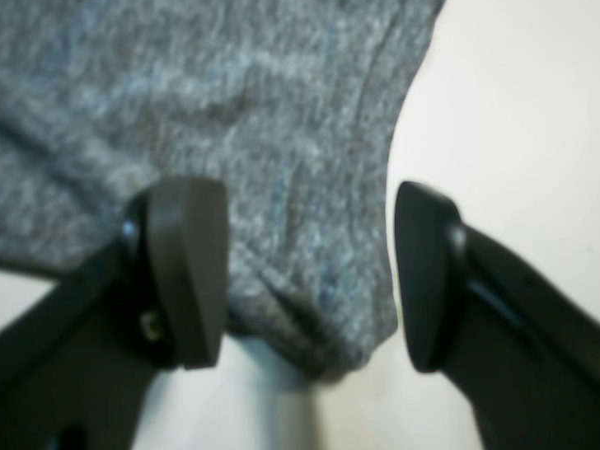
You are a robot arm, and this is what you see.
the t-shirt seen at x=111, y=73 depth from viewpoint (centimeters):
16.1
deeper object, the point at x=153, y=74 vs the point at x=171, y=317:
point at x=153, y=74
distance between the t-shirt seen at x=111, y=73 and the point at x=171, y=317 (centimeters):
11.0
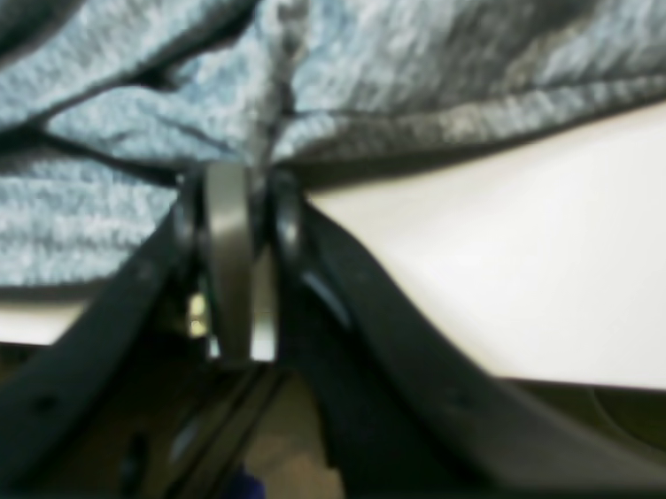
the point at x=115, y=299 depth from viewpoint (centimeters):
7.2
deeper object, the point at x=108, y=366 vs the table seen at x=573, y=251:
table seen at x=573, y=251
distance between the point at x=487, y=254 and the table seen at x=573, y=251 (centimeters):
1.7
